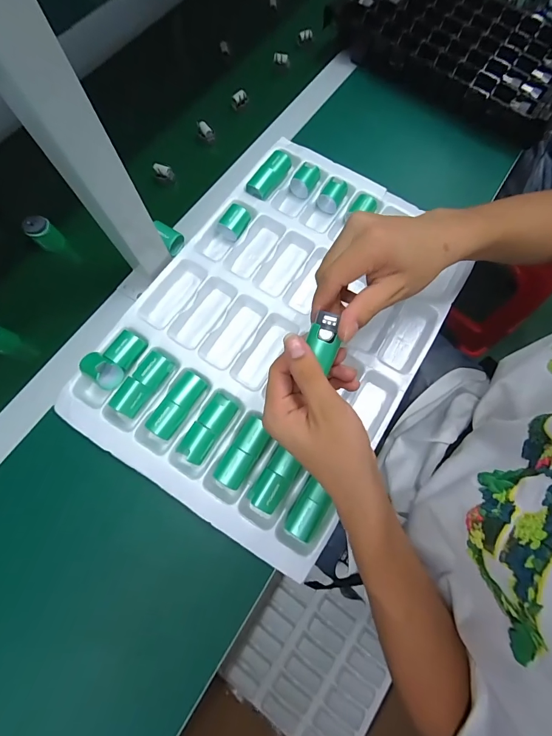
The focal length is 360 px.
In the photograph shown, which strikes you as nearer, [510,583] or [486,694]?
[510,583]

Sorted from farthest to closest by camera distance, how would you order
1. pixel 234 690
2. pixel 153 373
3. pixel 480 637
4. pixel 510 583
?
1. pixel 234 690
2. pixel 153 373
3. pixel 480 637
4. pixel 510 583

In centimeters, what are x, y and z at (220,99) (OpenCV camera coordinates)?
(-8.0, -40.8, 51.4)

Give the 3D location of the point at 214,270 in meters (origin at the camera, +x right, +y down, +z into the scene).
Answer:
(-0.071, -0.122, 0.431)

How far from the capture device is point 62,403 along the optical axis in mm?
394

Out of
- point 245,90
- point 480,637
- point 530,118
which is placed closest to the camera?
point 480,637

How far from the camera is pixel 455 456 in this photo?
1.181ft

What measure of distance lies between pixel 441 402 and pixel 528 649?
317mm

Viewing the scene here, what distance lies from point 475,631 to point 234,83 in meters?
0.715

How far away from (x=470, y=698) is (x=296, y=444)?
234 millimetres

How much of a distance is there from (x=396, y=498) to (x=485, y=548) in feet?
0.672

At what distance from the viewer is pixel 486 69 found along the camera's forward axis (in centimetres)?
47.1

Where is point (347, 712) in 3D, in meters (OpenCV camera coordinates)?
(0.162, 0.733, 0.814)

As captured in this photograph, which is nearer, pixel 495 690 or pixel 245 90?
pixel 495 690

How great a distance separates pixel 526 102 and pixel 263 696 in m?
1.195

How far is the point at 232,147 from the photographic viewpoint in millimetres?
526

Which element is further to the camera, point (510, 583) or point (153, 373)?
point (153, 373)

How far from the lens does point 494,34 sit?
18.91 inches

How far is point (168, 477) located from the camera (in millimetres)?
374

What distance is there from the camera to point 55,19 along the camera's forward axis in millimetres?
1614

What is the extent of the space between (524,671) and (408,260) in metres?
0.283

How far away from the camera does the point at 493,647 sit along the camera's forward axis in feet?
0.871

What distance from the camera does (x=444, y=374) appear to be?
551 millimetres
